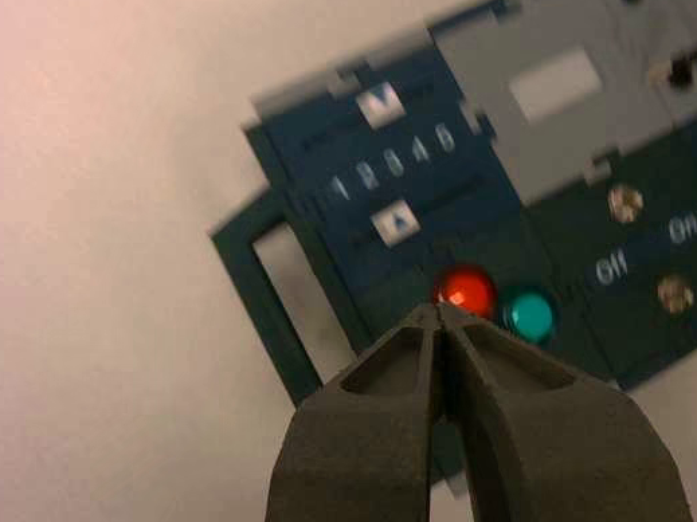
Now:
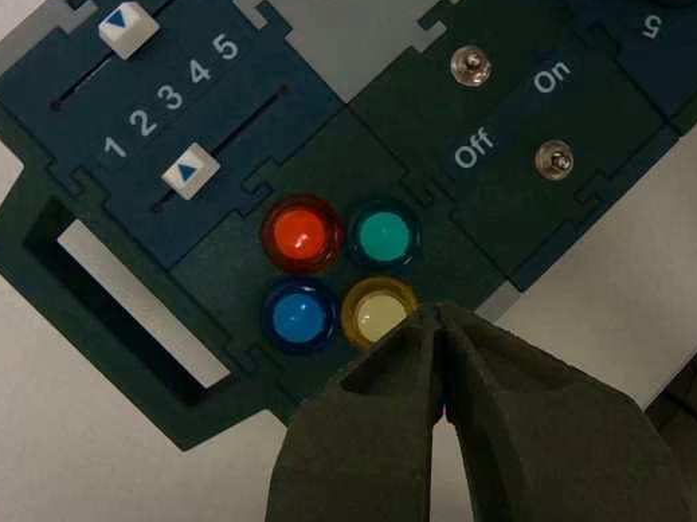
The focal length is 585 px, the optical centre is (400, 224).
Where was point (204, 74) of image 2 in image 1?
[425, 155]
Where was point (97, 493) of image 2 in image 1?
[180, 482]
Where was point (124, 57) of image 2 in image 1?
[374, 127]
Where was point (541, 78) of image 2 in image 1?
[675, 225]
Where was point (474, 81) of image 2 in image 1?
[625, 214]
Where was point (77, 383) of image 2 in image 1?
[197, 376]
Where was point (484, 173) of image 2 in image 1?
[616, 289]
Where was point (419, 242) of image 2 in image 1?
[556, 330]
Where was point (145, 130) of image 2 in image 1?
[369, 184]
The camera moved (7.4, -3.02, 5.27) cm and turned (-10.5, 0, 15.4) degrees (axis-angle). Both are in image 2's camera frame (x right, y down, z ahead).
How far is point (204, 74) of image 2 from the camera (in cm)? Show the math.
In image 1: (425, 155)
Lens distortion: small
Corrected for the turn = (425, 155) rotated by (10.5, 0, -15.4) degrees = (391, 40)
Parallax in x = 391 - 204 = 187 px
Pixels from centre = 391 - 400 = -9 px
Depth = (focal length * move right - pixels from centre * move ahead) / parallax = (585 * 7.4 - (-9) * 5.27) / 187 = (4329 - (-47.43)) / 187 = 4376.43 / 187 = 23.4 cm
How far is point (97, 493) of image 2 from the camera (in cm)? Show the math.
In image 1: (180, 482)
Lens distortion: small
Corrected for the turn = (180, 482) rotated by (10.5, 0, -15.4) degrees = (252, 408)
Parallax in x = 252 - 97 = 155 px
Pixels from centre = 252 - 400 = -148 px
Depth = (focal length * move right - pixels from centre * move ahead) / parallax = (585 * 7.4 - (-148) * 5.27) / 155 = (4329 - (-779.96)) / 155 = 5108.96 / 155 = 33.0 cm
